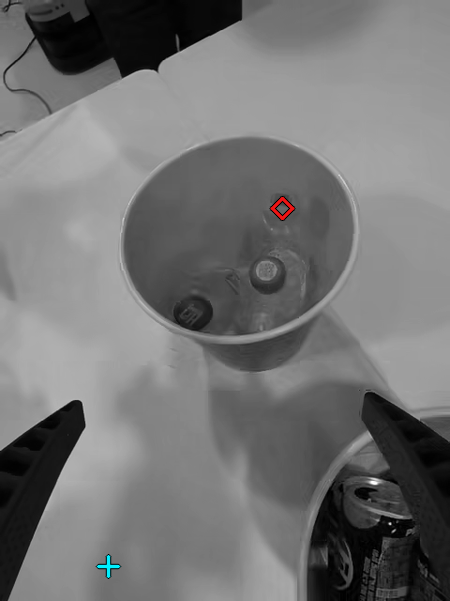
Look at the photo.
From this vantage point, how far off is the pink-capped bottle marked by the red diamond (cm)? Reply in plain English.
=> The pink-capped bottle marked by the red diamond lies at roughly 32.4 centimeters from the camera.
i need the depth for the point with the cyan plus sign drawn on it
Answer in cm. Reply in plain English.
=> The image puts the point with the cyan plus sign drawn on it at a depth of 42.5 centimeters.
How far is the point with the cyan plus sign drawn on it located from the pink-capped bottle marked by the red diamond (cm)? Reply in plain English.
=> The 3D distance between the point with the cyan plus sign drawn on it and the pink-capped bottle marked by the red diamond comes to 44.4 centimeters.
